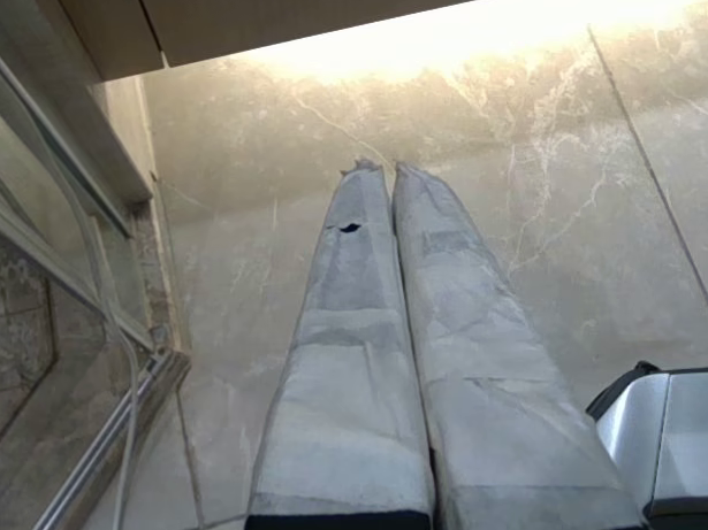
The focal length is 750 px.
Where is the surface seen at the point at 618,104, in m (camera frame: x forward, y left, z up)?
(0.883, -0.314, 0.191)

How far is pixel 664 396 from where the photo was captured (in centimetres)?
54.0

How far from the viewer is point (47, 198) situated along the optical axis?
51.6cm

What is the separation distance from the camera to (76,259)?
1.763 ft

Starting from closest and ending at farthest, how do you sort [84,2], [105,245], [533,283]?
[84,2]
[105,245]
[533,283]

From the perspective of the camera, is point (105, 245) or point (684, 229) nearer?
point (105, 245)

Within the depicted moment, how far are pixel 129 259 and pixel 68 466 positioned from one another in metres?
0.21

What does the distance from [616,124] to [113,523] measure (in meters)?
0.70

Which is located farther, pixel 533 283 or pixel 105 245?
pixel 533 283

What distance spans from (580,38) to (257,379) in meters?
0.57

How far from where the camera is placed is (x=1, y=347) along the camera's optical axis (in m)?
0.75

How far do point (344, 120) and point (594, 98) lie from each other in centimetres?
29.9

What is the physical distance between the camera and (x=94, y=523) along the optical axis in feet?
2.33

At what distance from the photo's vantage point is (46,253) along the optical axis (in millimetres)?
463

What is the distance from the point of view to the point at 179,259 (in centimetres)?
81.7

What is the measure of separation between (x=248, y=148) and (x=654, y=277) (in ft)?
1.56

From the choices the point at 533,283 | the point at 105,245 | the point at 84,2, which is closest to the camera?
the point at 84,2

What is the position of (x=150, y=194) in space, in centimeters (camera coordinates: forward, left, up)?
(79.0, 22.1, 7.5)

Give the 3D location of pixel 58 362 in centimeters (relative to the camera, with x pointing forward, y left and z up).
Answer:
(75.0, 30.3, -10.1)

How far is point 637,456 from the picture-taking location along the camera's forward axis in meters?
0.53

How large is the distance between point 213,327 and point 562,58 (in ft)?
1.73

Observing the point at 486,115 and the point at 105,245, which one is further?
the point at 486,115

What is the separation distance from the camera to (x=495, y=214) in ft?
2.72
